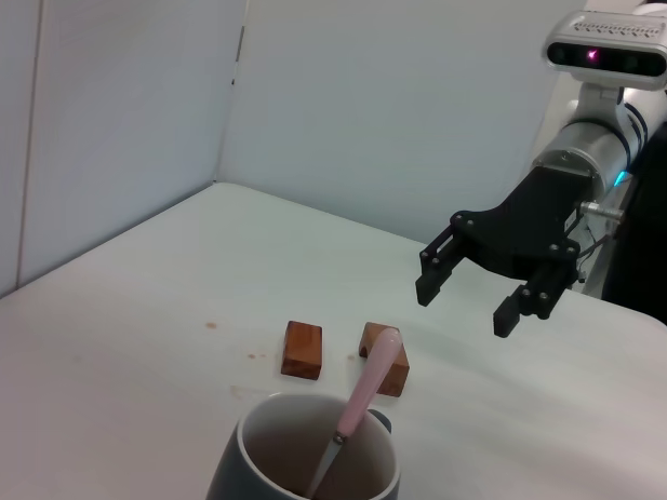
- Measure how much further back the spoon located at (364, 401) is relative to the cup located at (242, 477).
[1] 173 millimeters [2] 92 millimeters [3] 49 millimeters [4] 325 millimeters
- [3] 49 millimeters
- Tell me which of point (401, 142) and point (13, 126) is more distant from the lens.
[1] point (401, 142) [2] point (13, 126)
- [1] point (401, 142)
- What distance is point (516, 29) from the camera at?
[1] 398 millimeters [2] 797 millimeters
- [2] 797 millimeters
- I wonder if point (482, 279) is further away from the camera than point (97, 81).
[1] No [2] Yes
- [2] Yes
- Please tell me the depth of point (401, 357) as seen from the camera.
[1] 518 millimeters [2] 155 millimeters [3] 944 millimeters [4] 284 millimeters
- [1] 518 millimeters
- Report the depth value at point (102, 328).
[1] 1044 millimeters [2] 509 millimeters [3] 121 millimeters [4] 249 millimeters
- [2] 509 millimeters
